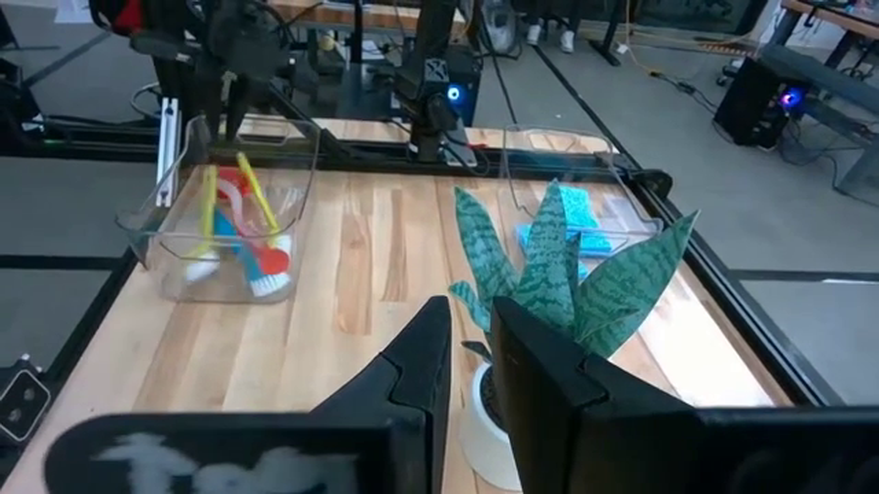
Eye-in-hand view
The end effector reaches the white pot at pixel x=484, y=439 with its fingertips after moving 1.0 inches to the right, 8.4 inches down and 7.1 inches forward.
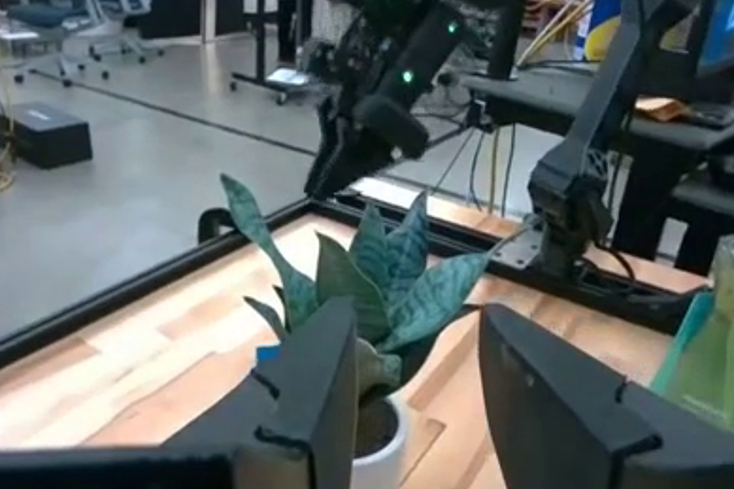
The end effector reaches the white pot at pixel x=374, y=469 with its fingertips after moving 0.3 inches to the left, 9.0 inches down and 8.6 inches forward.
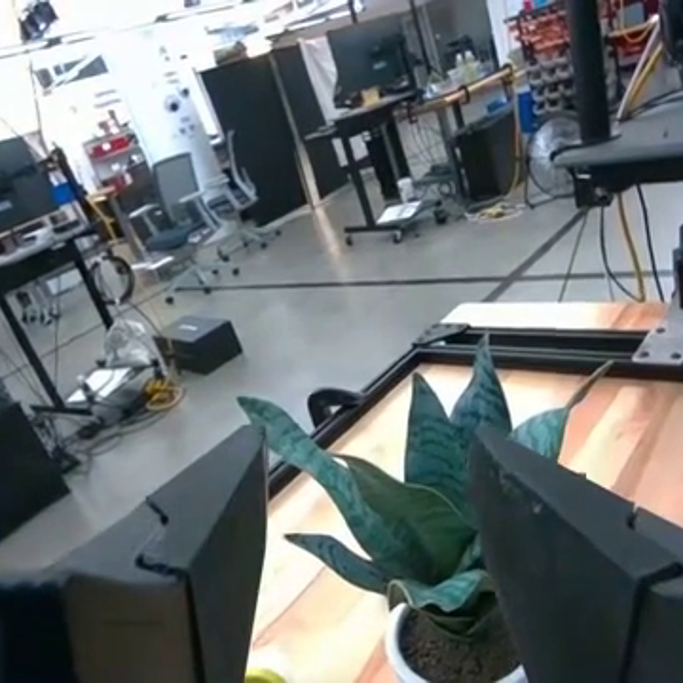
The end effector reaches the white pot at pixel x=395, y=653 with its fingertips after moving 1.3 inches to the right, 9.1 inches down and 6.9 inches forward.
